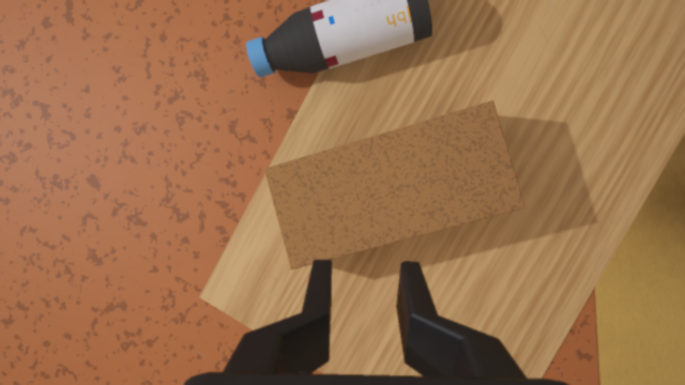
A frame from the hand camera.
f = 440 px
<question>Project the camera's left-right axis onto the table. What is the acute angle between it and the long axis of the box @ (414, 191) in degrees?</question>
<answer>about 16 degrees</answer>
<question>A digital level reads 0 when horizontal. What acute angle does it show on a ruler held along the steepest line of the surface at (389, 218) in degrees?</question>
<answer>about 0 degrees</answer>
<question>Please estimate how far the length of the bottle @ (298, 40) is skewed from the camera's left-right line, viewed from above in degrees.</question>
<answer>about 15 degrees</answer>
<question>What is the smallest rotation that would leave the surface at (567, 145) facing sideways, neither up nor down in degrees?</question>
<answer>about 90 degrees</answer>
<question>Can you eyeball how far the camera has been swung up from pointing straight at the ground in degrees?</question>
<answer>about 8 degrees</answer>
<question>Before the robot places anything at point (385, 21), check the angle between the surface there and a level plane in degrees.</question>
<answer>about 30 degrees</answer>
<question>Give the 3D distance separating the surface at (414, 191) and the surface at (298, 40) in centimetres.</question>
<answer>about 14.5 cm</answer>
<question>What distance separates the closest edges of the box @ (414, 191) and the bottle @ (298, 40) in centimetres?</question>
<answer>about 6.7 cm</answer>
